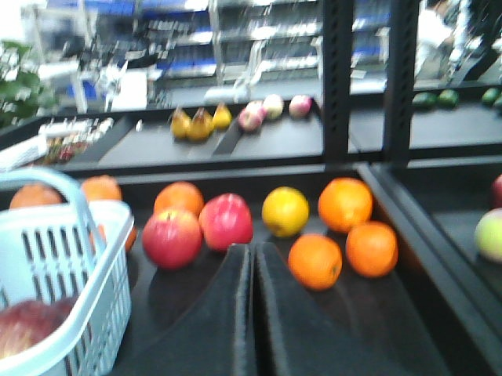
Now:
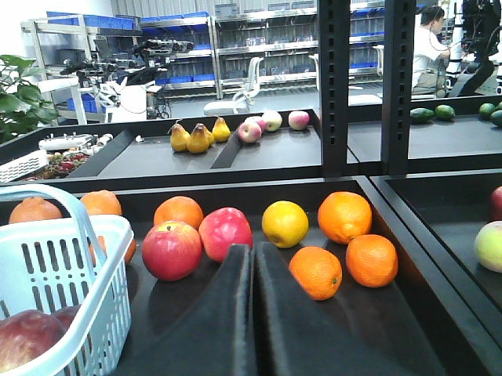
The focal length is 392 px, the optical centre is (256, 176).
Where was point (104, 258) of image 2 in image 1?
[104, 246]
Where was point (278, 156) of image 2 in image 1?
[278, 144]
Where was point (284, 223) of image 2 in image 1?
[284, 212]
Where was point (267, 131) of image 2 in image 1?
[267, 119]
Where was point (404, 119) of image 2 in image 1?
[406, 107]
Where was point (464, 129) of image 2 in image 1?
[467, 117]
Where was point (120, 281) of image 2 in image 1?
[120, 270]
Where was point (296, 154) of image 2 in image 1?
[297, 142]
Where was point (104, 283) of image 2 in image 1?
[104, 271]
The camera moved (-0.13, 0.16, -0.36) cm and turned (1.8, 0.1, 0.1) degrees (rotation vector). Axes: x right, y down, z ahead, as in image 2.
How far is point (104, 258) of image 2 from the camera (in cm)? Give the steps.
Same point in image 1: (104, 246)
Lens distortion: small
Without the rotation = (104, 246) rotated by (-1.8, -0.1, -0.1) degrees = (102, 259)
Shift in x = 102 - 104 = -2 px, too small to triangulate
Depth ≈ 42.2 cm
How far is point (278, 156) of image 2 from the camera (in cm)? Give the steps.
Same point in image 1: (278, 144)
Lens distortion: small
Without the rotation = (278, 144) rotated by (-1.8, -0.1, -0.1) degrees = (277, 156)
Shift in x = 277 - 278 = -1 px, too small to triangulate
Depth ≈ 123.7 cm
